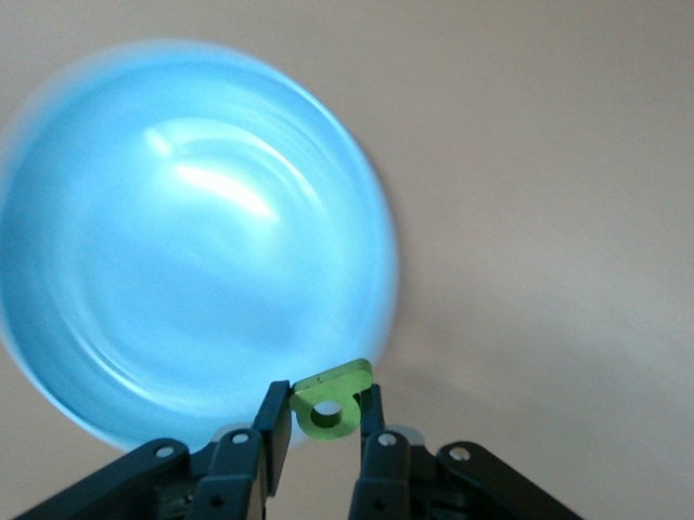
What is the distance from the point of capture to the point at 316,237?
0.712 feet

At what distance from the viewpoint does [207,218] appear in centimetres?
22.0

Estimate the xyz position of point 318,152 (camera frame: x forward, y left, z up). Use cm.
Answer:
(20.6, 1.6, 5.5)

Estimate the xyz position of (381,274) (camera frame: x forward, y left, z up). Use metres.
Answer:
(0.211, -0.015, -0.005)

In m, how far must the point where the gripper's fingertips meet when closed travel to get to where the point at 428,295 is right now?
0.091

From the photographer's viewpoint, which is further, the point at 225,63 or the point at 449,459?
the point at 225,63

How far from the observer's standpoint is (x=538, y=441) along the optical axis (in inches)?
8.93

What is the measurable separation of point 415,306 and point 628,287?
112 mm

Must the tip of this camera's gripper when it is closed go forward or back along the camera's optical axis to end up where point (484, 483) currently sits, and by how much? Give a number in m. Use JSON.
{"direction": "back", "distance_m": 0.067}

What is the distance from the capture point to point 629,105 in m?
0.212

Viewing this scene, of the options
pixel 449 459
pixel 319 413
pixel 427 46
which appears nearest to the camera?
pixel 449 459

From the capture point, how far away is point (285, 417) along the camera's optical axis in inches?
5.74

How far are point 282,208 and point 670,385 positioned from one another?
0.226 m

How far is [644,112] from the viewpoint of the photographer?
212 millimetres

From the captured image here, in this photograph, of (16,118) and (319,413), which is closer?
(319,413)

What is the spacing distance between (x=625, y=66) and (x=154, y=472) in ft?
0.867

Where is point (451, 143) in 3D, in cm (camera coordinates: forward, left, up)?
(21.7, -5.2, 6.3)

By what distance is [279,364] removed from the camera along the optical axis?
223mm

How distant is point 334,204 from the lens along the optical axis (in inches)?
8.33

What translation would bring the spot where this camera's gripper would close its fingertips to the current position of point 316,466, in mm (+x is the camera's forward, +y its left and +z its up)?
(68, 9, -50)

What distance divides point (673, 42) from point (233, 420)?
29.5cm

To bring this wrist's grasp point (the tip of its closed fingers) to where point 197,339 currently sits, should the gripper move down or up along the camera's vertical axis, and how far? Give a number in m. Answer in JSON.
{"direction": "up", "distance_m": 0.022}

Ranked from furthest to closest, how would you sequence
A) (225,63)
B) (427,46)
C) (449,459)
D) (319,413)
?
(427,46) > (225,63) > (319,413) > (449,459)

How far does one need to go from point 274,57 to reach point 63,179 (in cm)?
12.5

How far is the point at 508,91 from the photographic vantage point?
21.4 cm

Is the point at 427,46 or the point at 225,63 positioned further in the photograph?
the point at 427,46

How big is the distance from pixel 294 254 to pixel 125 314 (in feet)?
0.321
